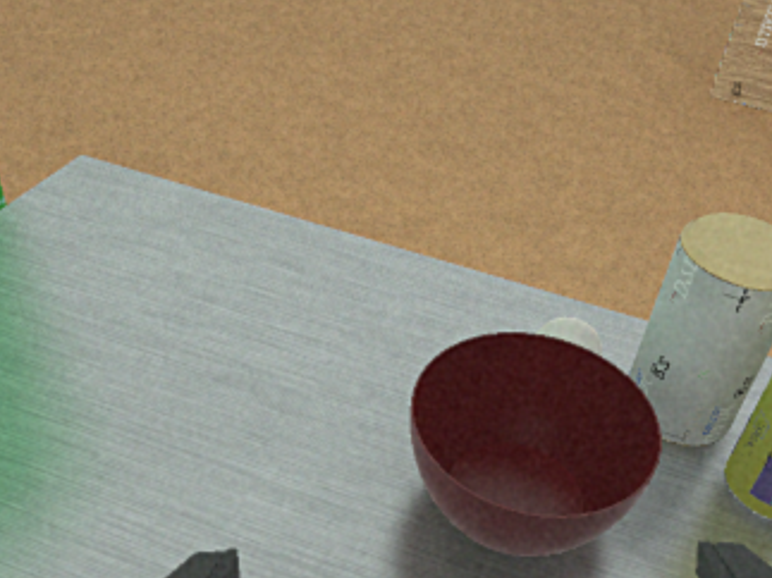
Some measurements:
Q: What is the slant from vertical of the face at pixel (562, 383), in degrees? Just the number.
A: 16
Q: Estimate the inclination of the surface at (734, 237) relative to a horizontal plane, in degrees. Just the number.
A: 0
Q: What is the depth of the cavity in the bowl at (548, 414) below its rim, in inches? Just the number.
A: 2.4
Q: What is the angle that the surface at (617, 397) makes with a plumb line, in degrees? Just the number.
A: 8
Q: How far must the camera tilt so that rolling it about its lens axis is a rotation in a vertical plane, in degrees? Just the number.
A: 38
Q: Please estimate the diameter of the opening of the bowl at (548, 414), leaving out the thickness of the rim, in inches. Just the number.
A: 4.7
